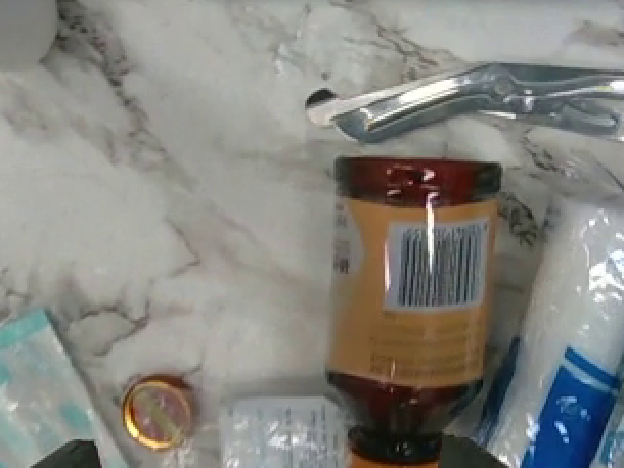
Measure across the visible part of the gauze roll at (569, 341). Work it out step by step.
True size ≈ 2.7 cm
Endpoints: (523, 324), (620, 361)
Apparent size = √((620 − 523)² + (361 − 324)²) = 104 px
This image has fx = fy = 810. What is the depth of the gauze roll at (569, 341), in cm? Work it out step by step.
Distance from the camera = focal length × true size / apparent size = 810 × 2.7 / 104 = 21.0 cm
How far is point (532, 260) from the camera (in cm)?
23.9
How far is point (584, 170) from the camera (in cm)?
23.0
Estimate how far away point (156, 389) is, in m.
0.270
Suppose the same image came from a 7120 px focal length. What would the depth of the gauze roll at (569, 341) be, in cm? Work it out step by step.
Distance from the camera = focal length × true size / apparent size = 7120 × 2.7 / 104 = 184.8 cm
